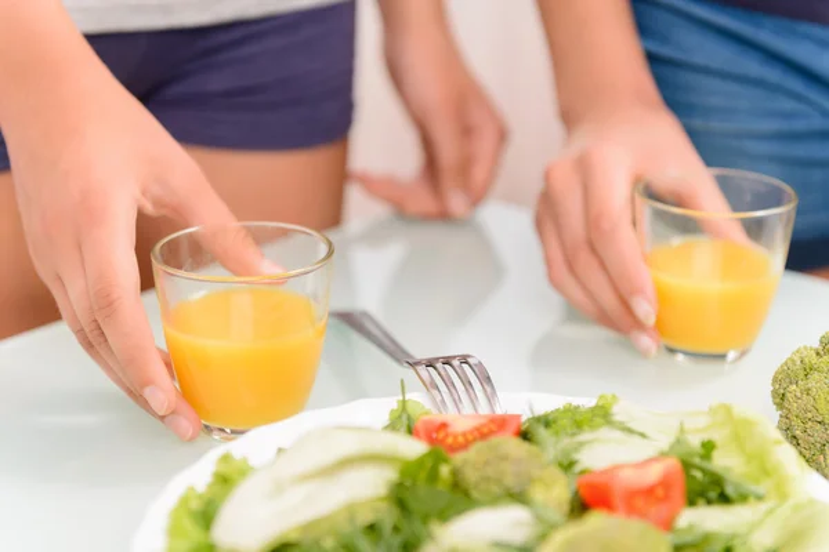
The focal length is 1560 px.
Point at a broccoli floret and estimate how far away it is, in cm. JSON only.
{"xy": [511, 475], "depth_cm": 54.8}
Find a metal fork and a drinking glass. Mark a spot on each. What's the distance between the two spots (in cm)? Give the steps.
Metal fork: pixel (431, 367), depth ≈ 70.1 cm
Drinking glass: pixel (243, 319), depth ≈ 70.0 cm
Difference across the image ≈ 8.7 cm
Depth difference = 70.1 - 70.0 = 0.1 cm
Straight-line distance = √(difference across the image² + depth difference²) = √(8.7² + 0.1²) = 8.7 cm
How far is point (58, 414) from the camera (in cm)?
74.7
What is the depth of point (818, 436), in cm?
66.9
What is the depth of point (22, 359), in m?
0.804
